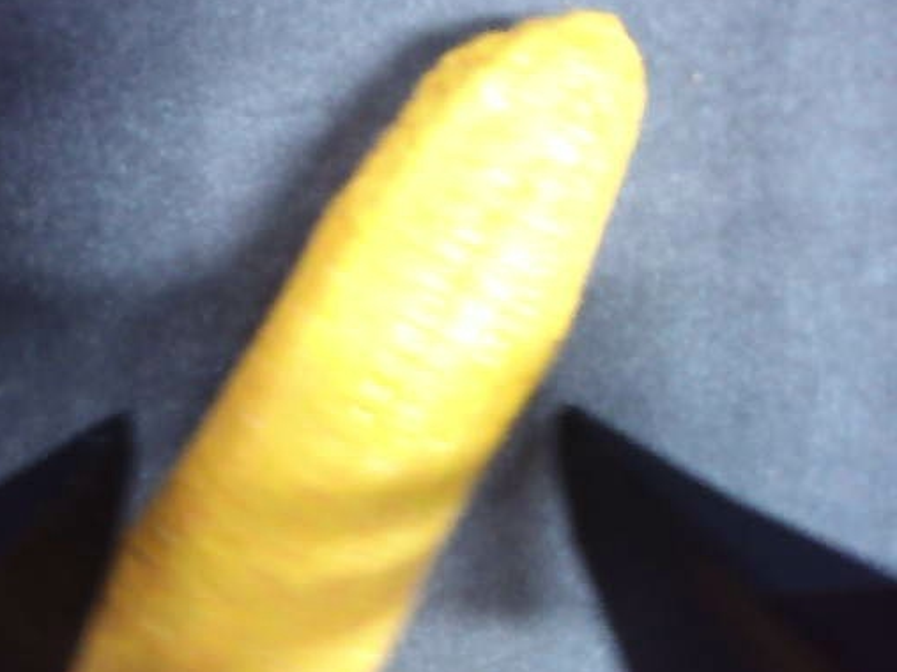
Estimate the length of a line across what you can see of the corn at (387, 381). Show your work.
True size ≈ 3.8 cm
Edge pixels: (268, 316), (499, 443)
Size in the image = sqrt((499 - 268)^2 + (443 - 316)^2) = 264 px
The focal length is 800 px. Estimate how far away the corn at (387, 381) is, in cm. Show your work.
Distance from the camera = focal length * true size / size in the image = 800 * 3.8 / 264 = 11.5 cm
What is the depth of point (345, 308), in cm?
10.6
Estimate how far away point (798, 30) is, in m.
0.128
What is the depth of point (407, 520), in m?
0.110
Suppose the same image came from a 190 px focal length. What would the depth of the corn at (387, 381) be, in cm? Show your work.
Distance from the camera = focal length * true size / size in the image = 190 * 3.8 / 264 = 2.7 cm
